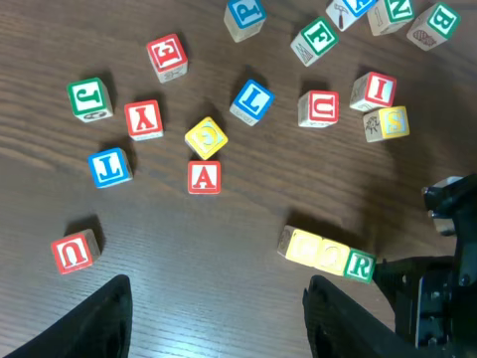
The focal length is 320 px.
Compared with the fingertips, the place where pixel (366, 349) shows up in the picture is lower.
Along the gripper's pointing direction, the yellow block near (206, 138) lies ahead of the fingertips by 21.9 cm.
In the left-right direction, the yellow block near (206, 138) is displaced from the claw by 0.9 cm to the left.
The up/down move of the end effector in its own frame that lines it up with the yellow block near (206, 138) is 2.8 cm down.
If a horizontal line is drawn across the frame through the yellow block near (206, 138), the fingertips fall below it.
